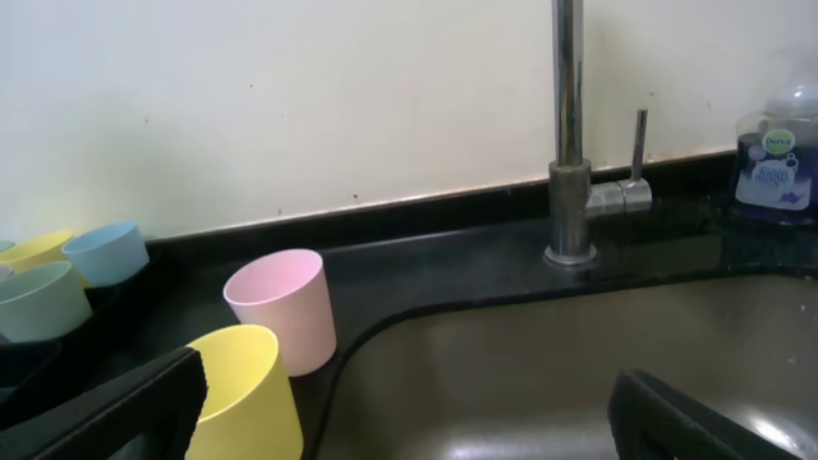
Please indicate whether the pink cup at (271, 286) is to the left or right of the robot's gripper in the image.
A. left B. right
A.
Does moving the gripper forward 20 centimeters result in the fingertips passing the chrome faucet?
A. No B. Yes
A.
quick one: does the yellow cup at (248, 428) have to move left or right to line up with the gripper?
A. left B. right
B.
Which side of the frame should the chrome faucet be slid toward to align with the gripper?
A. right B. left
B.
